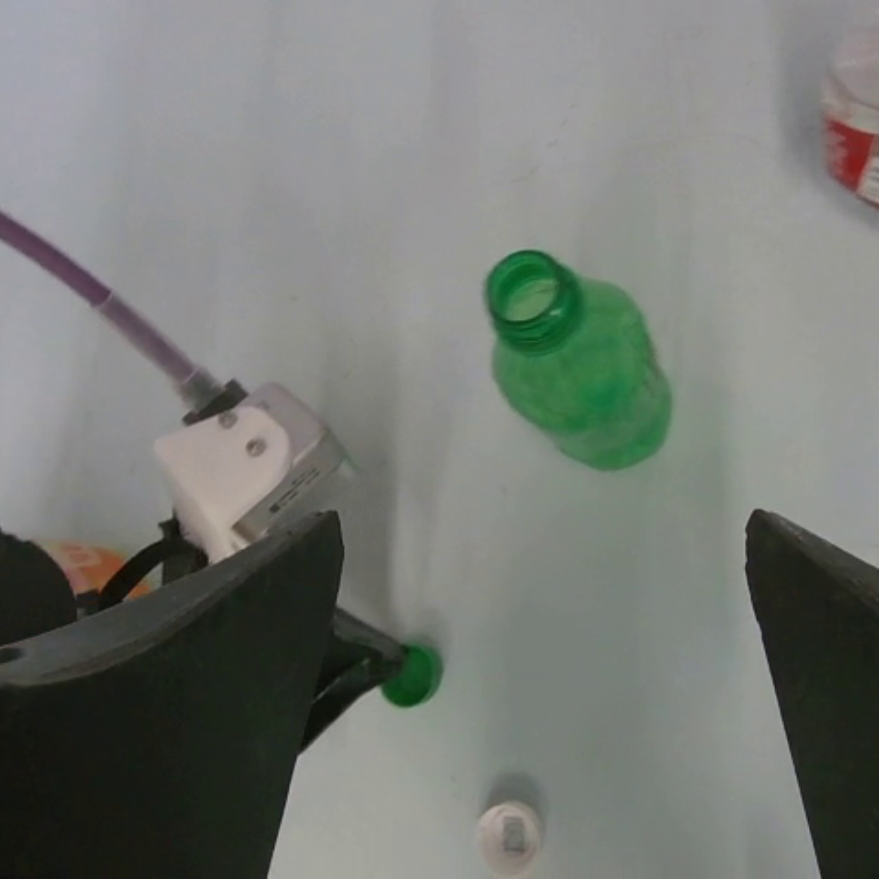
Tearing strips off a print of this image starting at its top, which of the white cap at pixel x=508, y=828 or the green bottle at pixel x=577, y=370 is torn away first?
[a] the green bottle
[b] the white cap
a
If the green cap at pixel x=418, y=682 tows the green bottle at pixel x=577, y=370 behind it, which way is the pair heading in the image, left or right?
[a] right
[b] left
b
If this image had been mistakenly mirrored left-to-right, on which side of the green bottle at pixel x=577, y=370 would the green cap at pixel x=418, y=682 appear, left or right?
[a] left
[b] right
b
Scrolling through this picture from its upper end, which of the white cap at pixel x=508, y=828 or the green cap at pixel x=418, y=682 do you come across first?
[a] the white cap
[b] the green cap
b
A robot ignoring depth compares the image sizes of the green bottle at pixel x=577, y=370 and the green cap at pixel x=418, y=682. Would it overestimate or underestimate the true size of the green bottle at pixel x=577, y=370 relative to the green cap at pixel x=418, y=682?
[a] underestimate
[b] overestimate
b
